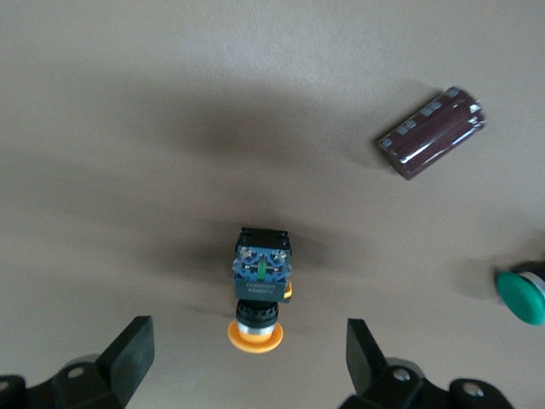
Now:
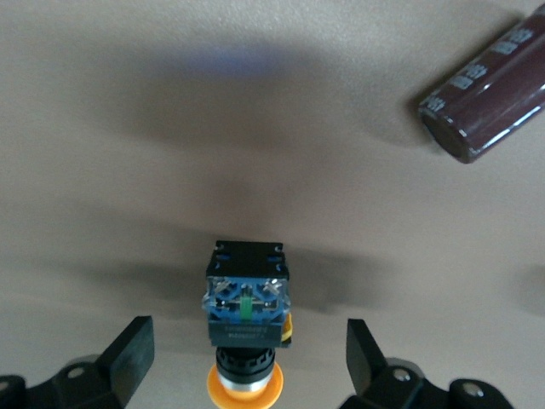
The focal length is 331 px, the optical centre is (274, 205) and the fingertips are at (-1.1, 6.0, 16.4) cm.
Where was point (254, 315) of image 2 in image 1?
[266, 276]
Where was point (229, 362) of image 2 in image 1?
[246, 312]
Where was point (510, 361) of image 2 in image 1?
[457, 334]
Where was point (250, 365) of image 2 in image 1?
[261, 314]
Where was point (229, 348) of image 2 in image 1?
[247, 301]
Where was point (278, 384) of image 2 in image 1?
[279, 334]
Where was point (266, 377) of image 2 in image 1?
[272, 325]
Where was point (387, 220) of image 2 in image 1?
[360, 217]
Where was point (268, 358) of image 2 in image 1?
[274, 311]
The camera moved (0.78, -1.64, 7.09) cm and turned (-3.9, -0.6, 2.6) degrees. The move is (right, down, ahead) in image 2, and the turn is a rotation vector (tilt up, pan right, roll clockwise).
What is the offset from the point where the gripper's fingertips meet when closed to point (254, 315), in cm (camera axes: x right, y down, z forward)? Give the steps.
Same point in image 1: (266, 276)
Lens distortion: small
Without the rotation = (266, 276) rotated by (3.9, 0.6, -2.6) degrees = (272, 253)
Disparity in y = 253 - 315 = -62 px
Pixels from centre = 253 - 205 = 48 px
Depth = (focal length * move down - pixels from centre * move ahead) / disparity = (331 * (-1.64) - 48 * 7.09) / (-62) = (-542.84 - 340.32) / (-62) = -883.16 / (-62) = 14.2 cm
Right of the camera = (x - centre x) * depth / focal length = (254 - 274) * 14.2 / 331 = -0.9 cm
Down from the camera = (y - centre y) * depth / focal length = (315 - 205) * 14.2 / 331 = 4.7 cm
From the fingertips = (right, down, depth) - fingertips = (-0.9, 4.7, 14.2) - (-1.1, 6.0, 16.4) = (0.2, -1.3, -2.2) cm
Between the fingers? maybe
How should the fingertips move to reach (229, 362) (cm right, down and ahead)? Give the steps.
Same point in image 1: (246, 312)
Lens distortion: small
Without the rotation = (246, 312) rotated by (3.9, 0.6, -2.6) degrees = (254, 289)
Disparity in y = 289 - 362 = -73 px
Pixels from centre = 289 - 205 = 84 px
Depth = (focal length * move down - pixels from centre * move ahead) / disparity = (331 * (-1.64) - 84 * 7.09) / (-73) = (-542.84 - 595.56) / (-73) = -1138.4 / (-73) = 15.6 cm
Right of the camera = (x - centre x) * depth / focal length = (229 - 274) * 15.6 / 331 = -2.1 cm
Down from the camera = (y - centre y) * depth / focal length = (362 - 205) * 15.6 / 331 = 7.4 cm
From the fingertips = (right, down, depth) - fingertips = (-2.1, 7.4, 15.6) - (-1.1, 6.0, 16.4) = (-1.0, 1.4, -0.8) cm
Between the fingers? maybe
